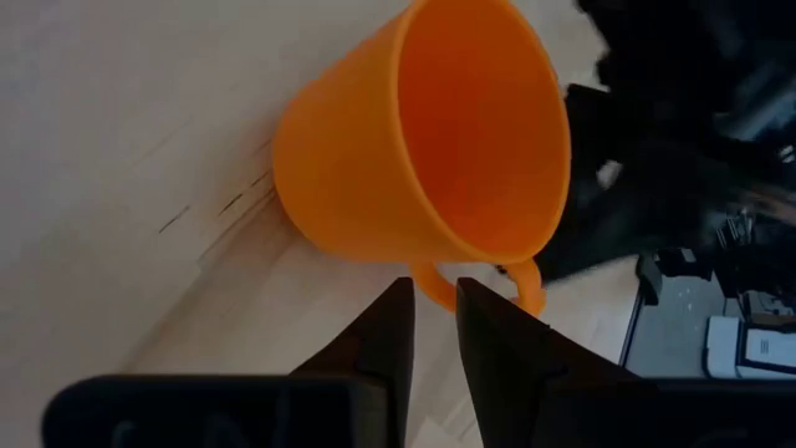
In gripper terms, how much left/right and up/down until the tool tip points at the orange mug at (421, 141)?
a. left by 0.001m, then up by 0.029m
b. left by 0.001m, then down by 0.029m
a

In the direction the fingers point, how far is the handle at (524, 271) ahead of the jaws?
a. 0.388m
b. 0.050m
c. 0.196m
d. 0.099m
b

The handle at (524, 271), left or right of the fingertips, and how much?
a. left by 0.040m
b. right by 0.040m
b

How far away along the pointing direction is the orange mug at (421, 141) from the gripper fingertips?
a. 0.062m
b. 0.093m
b

